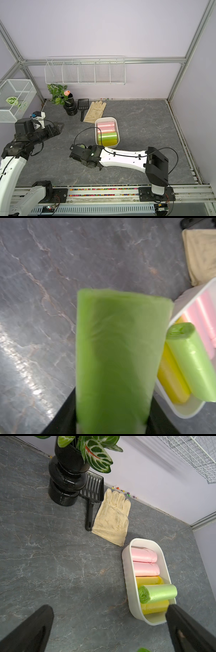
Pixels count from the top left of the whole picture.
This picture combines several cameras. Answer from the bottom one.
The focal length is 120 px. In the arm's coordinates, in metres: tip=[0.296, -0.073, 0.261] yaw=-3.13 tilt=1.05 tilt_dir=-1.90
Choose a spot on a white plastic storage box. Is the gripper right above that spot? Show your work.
White plastic storage box: at (127, 585)
Where the gripper would land: (54, 611)
Offset right in the picture ≈ 0.204 m
Offset up in the picture ≈ 0.068 m
Picture right, in the arm's axes = (cos(yaw), sin(yaw)) = (cos(-3.13), sin(-3.13)) = (-1.000, -0.012)
Picture up, in the arm's axes = (-sin(yaw), cos(yaw)) = (0.012, -1.000)
Move = offset right × picture right + offset up × picture up = 0.204 × (-1.000, -0.012) + 0.068 × (0.012, -1.000) = (-0.203, -0.070) m
Goal = tip + move = (0.296, -0.073) + (-0.203, -0.070) = (0.093, -0.143) m
Distance to move = √((-0.203)² + (-0.070)²) = 0.215 m
Lined up (within 0.02 m)? 0.215 ≥ 0.02, so no
